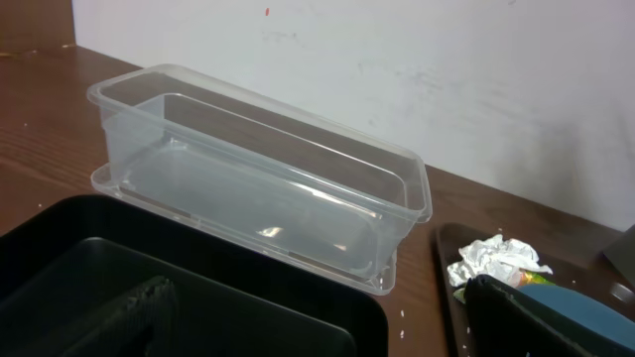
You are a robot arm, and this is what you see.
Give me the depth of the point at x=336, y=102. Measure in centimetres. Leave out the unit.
58.7
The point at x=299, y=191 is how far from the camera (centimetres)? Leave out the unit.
29.3
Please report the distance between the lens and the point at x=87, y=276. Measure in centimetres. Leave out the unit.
24.7
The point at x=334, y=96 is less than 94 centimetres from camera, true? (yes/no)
Yes
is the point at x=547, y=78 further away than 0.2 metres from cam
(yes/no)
Yes
